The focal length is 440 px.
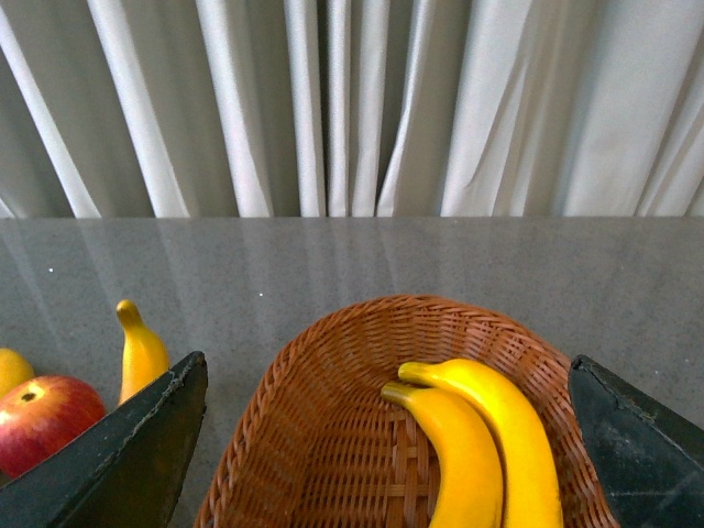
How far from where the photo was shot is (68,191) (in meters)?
0.676

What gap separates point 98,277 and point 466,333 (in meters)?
0.461

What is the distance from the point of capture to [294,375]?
338mm

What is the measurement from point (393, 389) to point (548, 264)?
0.320 metres

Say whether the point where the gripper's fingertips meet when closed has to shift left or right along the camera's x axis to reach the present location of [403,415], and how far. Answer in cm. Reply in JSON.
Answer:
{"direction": "right", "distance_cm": 3.3}

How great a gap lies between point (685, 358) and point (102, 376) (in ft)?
1.847

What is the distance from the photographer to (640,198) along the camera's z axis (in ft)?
2.135

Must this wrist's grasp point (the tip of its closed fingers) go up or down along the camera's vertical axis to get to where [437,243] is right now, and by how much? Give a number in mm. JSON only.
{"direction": "up", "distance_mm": 59}

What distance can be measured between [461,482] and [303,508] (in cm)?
10.9

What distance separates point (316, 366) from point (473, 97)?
40.8cm

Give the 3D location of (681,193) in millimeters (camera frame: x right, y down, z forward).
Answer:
(483, -112, 636)

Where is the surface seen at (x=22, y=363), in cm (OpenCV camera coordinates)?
(-30.0, 8.6, 39.5)

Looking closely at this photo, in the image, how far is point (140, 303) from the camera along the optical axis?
0.511m

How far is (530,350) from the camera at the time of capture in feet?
1.131

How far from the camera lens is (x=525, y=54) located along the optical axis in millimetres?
520

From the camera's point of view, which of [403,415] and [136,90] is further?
[136,90]

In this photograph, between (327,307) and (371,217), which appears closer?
(327,307)

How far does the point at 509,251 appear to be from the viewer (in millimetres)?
594

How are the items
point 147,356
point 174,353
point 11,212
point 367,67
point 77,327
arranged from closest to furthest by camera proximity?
point 147,356 < point 174,353 < point 77,327 < point 367,67 < point 11,212

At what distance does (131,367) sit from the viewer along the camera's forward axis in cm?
34.3

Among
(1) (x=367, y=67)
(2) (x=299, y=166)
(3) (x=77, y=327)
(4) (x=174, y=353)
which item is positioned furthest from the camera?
(2) (x=299, y=166)

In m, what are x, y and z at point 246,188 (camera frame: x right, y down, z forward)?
(-0.160, -0.123, 0.668)

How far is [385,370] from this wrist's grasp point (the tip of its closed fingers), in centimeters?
29.9

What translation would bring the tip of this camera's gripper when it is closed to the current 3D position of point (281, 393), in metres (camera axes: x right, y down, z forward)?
(-0.060, 0.068, 0.220)

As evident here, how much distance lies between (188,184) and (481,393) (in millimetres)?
540

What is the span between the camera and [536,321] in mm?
470

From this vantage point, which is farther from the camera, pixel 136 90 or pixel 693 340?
pixel 136 90
